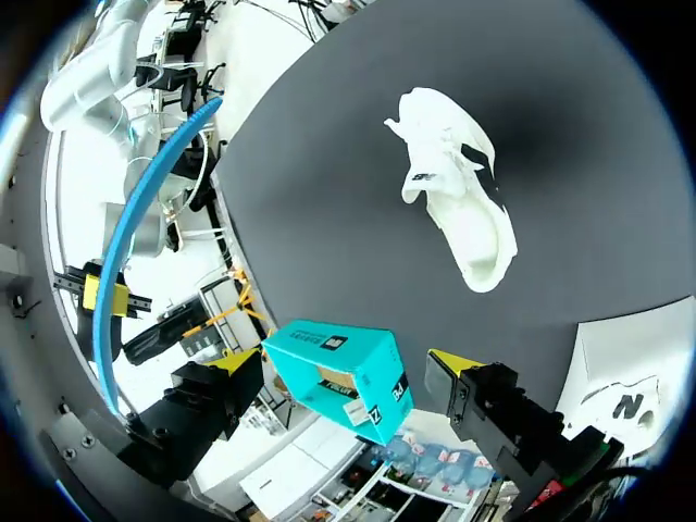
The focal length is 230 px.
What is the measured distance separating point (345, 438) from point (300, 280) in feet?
9.285

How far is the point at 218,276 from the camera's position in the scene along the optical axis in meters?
2.787

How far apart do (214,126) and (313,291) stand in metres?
2.849

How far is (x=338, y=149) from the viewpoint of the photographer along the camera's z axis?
414 mm

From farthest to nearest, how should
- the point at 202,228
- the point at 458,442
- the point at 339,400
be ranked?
the point at 202,228 → the point at 458,442 → the point at 339,400

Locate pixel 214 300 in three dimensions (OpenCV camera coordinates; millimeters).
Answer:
(-1743, 450, 2694)

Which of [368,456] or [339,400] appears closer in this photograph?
[339,400]

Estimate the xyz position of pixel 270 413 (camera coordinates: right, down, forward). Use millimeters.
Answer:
(-1061, 2073, 2641)

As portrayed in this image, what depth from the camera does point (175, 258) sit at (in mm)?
2341

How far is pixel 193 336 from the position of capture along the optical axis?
2120 millimetres

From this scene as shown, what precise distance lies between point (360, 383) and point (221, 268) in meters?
2.982

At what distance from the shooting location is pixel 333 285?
0.581 m

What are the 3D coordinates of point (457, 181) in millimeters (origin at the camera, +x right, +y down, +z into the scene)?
(111, -85, 198)

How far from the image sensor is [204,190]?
194.9 cm

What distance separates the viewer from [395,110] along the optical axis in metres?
0.313

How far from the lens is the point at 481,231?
23.9 centimetres

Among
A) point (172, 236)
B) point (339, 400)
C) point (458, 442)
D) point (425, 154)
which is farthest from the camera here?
point (172, 236)

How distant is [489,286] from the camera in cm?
22.8

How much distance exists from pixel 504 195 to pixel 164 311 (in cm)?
296.2

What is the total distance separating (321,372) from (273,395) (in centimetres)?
306.7

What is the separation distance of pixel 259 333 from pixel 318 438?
177.9cm

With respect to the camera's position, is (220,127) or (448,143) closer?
(448,143)

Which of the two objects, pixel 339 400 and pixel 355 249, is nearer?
pixel 355 249
